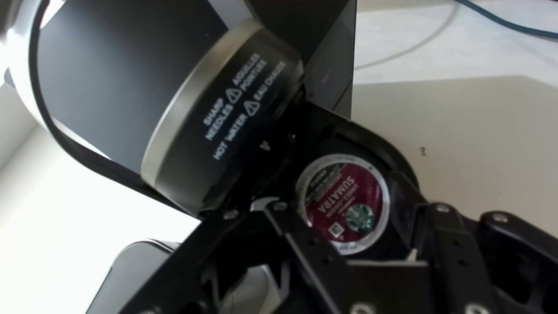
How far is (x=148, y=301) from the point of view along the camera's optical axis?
0.079m

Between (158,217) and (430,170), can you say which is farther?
(158,217)

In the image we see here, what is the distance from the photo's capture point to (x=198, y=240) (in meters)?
0.103

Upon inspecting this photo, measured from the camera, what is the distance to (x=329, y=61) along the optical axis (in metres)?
0.275

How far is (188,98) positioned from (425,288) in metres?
0.114

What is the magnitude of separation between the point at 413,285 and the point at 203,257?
60mm

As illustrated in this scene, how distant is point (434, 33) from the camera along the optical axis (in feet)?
1.906

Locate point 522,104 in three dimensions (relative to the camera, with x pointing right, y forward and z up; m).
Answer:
(0.386, 0.508, 0.083)

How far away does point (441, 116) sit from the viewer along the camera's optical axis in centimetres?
52.8

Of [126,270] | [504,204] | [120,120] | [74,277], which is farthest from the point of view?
[74,277]

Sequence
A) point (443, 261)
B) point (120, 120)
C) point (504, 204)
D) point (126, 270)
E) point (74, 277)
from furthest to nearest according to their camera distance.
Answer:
point (74, 277)
point (504, 204)
point (126, 270)
point (120, 120)
point (443, 261)

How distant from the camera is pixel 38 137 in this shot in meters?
0.702

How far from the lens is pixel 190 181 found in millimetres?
152

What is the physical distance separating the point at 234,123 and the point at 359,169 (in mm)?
65

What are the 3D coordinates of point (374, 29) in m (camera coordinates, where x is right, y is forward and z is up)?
(0.181, 0.608, 0.241)

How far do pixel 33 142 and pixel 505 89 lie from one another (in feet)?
3.029

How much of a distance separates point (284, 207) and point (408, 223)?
5.5 centimetres

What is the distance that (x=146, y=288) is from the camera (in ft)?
0.275

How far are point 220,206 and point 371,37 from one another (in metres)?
0.546

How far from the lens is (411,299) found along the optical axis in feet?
0.272

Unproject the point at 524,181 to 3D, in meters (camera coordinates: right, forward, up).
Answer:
(0.363, 0.472, -0.036)

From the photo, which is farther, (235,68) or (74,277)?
(74,277)

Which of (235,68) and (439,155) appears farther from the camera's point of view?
(439,155)
